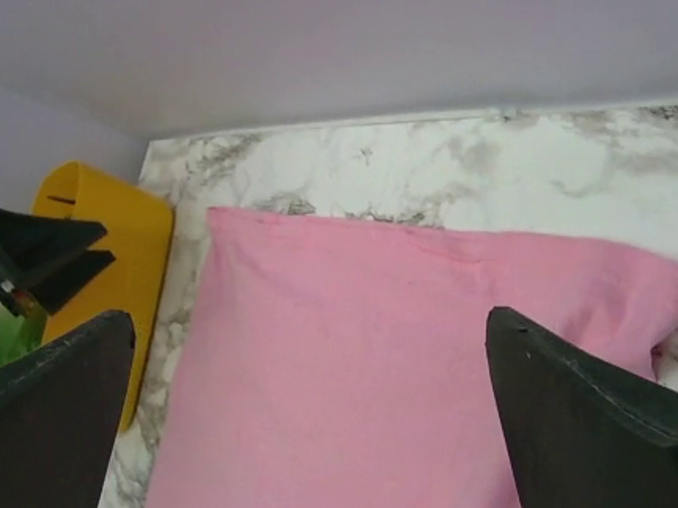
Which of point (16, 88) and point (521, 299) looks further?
point (16, 88)

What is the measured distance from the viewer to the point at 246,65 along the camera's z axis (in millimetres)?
446

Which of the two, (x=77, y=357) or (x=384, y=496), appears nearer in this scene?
(x=77, y=357)

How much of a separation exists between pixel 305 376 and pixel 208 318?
6.84 inches

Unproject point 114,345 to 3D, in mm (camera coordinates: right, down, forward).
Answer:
(-49, 20, 133)

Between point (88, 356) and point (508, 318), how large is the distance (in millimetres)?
86

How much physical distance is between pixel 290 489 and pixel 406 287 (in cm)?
17.3

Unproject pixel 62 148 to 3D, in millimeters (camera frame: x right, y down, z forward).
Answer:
(-374, -142, 822)

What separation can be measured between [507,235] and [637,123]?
8.9cm

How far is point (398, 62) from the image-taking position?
0.365 meters

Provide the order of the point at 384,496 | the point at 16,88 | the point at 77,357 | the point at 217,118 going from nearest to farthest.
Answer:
the point at 77,357 → the point at 384,496 → the point at 217,118 → the point at 16,88

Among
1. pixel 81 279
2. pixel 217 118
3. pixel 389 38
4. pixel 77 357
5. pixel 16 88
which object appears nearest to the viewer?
pixel 77 357

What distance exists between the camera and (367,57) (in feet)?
1.210

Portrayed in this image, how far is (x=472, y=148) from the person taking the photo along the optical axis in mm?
387

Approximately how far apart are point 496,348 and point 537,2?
181 millimetres

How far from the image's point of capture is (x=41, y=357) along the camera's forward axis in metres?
0.108

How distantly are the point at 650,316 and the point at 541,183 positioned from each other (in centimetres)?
9.6

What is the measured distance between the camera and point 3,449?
8.9 centimetres

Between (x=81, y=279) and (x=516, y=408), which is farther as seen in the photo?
(x=81, y=279)

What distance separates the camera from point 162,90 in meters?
0.579

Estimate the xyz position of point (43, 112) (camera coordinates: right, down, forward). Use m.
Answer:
(-0.391, -0.187, 0.804)

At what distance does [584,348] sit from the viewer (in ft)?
0.987

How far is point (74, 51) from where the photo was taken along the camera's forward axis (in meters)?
0.512
